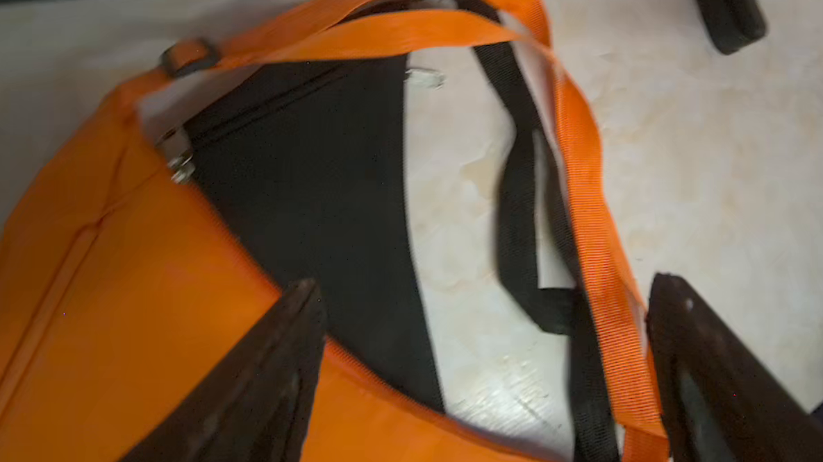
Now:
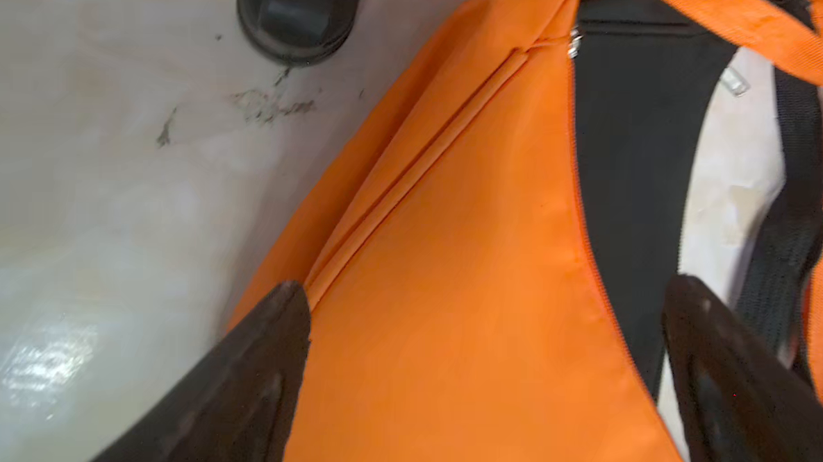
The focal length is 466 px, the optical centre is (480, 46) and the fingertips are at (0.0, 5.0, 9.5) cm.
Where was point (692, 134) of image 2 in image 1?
[394, 153]
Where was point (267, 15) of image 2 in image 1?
out of view
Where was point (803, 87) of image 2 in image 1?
[495, 47]
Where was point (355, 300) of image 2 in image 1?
out of view
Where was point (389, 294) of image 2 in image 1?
out of view
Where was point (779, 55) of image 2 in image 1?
[447, 40]
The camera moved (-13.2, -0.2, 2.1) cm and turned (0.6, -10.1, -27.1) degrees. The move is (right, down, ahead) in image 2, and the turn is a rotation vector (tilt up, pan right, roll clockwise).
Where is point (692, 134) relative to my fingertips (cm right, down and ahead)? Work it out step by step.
Match in image 1: (394, 153)
Lens distortion: small
Without the rotation = (394, 153) rotated by (-0.6, 10.1, 27.1) degrees = (435, 124)
Disparity in x = 435 - 692 = -257 px
Pixels from centre = 435 - 480 = -45 px
Depth = (focal length * move right - pixels from centre * move ahead) / disparity = (466 * (-13.2) - (-45) * 2.1) / (-257) = (-6151.2 - (-94.5)) / (-257) = -6056.7 / (-257) = 23.6 cm
Right of the camera: about 10.7 cm
Down from the camera: about 4.2 cm
Offset = (right, down, depth) - fingertips = (10.7, 4.2, 23.6) - (0.0, 5.0, 9.5) = (10.7, -0.8, 14.1) cm
Between the fingers? no
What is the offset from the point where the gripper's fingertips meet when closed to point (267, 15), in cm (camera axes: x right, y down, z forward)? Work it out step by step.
Match in image 1: out of view, so can't triangulate
Estimated depth: about 13.8 cm
Right of the camera = (x - centre x) * depth / focal length = (267 - 480) * 13.8 / 466 = -6.3 cm
Down from the camera = (y - centre y) * depth / focal length = (15 - 46) * 13.8 / 466 = -0.9 cm
Offset = (right, down, depth) - fingertips = (-6.3, -0.9, 13.8) - (0.0, 5.0, 9.5) = (-6.3, -5.9, 4.3) cm
Between the fingers? no
